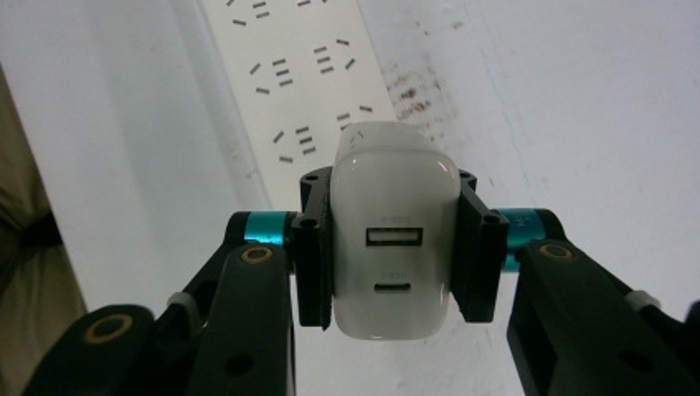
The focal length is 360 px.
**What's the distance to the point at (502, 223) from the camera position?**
The depth of the point at (502, 223) is 80mm.

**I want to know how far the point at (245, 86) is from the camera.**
Looking through the camera, the point at (245, 86) is about 206mm away.

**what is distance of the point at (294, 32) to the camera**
Looking through the camera, the point at (294, 32) is about 208mm away.

